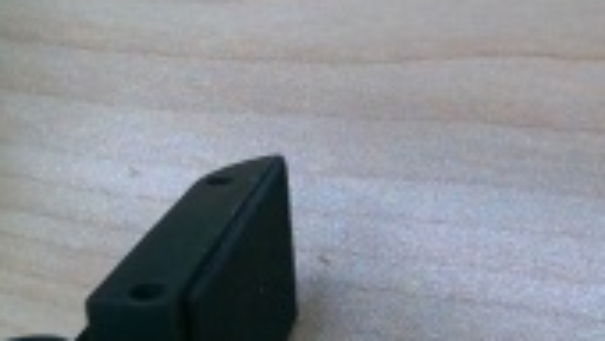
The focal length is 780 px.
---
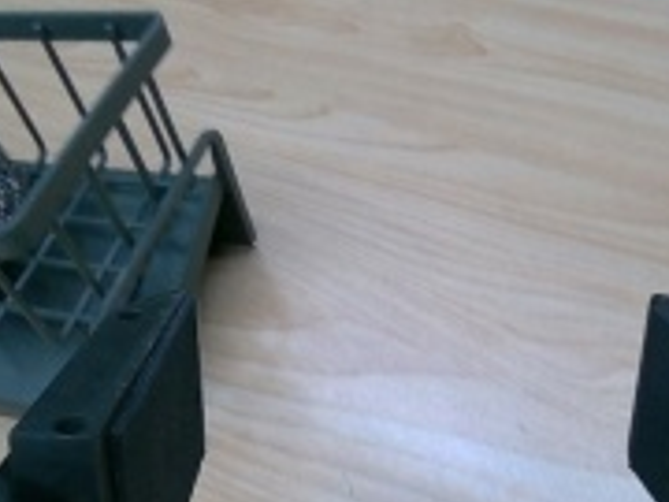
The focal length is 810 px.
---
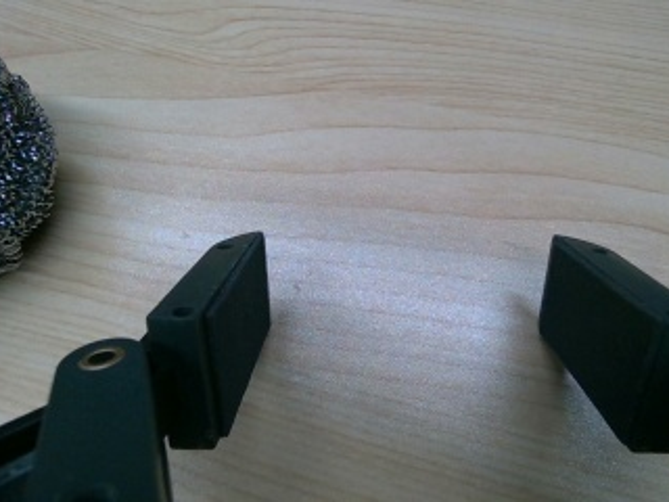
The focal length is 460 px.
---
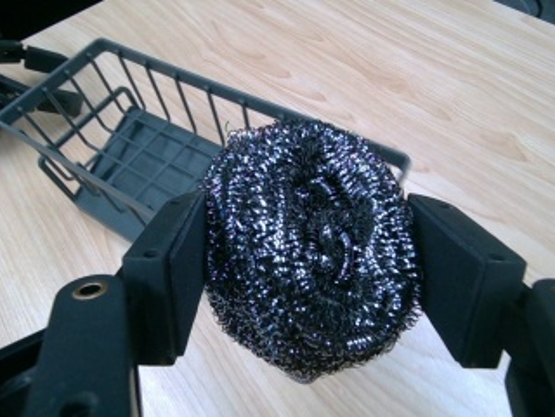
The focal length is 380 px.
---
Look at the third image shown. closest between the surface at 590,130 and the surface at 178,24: the surface at 590,130
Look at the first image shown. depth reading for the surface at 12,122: 13cm
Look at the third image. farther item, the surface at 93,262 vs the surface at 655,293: the surface at 93,262
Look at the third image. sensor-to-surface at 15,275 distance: 12cm
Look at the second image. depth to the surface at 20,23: 26cm
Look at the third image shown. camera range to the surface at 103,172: 13cm
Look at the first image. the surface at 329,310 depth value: 11cm
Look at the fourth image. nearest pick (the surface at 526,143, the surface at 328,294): the surface at 328,294
